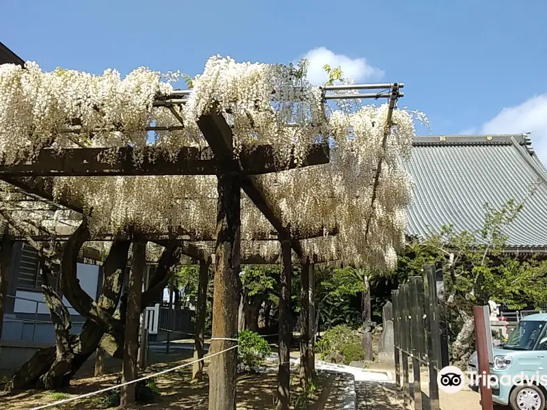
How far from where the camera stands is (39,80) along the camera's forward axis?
3522 millimetres

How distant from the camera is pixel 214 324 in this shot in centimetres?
348

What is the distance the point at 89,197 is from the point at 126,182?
1.51ft

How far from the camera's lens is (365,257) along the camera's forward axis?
26.0ft

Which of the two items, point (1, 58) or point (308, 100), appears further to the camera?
point (1, 58)

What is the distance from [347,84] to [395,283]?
11.6m

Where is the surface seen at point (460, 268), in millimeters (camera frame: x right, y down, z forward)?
(3600, 1230, 9266)

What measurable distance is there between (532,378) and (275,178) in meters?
4.33

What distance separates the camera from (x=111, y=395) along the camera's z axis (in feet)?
20.8

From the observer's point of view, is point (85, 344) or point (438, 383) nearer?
point (438, 383)

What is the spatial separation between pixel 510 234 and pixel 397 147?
10054 mm

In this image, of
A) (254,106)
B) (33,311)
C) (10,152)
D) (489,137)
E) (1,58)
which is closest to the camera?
(254,106)

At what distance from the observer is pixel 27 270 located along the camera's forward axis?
10552mm

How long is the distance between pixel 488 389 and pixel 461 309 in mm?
7417

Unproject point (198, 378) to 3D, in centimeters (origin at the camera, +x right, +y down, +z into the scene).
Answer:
(-131, 304, 852)

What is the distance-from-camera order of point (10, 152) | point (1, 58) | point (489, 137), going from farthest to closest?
point (489, 137) > point (1, 58) > point (10, 152)

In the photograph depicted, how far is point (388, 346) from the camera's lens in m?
12.1

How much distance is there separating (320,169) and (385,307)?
846 centimetres

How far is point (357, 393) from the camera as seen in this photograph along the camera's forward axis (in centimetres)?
788

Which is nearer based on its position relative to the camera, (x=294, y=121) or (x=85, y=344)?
(x=294, y=121)

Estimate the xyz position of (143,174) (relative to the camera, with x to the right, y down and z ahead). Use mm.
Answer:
(-1019, -238, 3816)

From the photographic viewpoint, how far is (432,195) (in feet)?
54.7

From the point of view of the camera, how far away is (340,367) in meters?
11.5
